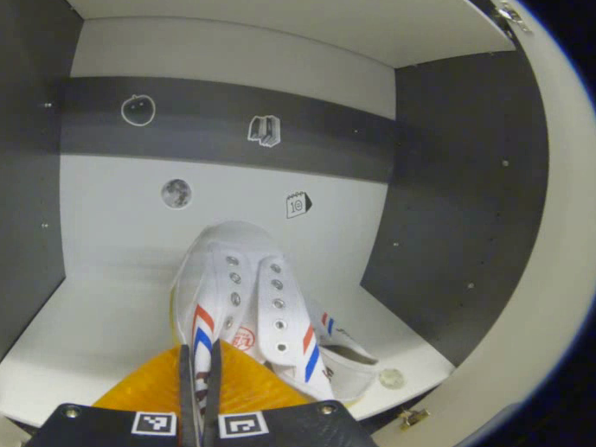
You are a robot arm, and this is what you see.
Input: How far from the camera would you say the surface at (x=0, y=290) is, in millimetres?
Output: Close to 123 mm.
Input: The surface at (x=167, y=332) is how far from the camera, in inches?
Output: Roughly 10 in.
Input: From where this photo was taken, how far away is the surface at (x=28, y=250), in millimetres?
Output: 176 mm.
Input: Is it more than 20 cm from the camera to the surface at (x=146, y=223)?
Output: Yes.
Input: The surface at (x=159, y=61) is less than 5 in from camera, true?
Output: No.
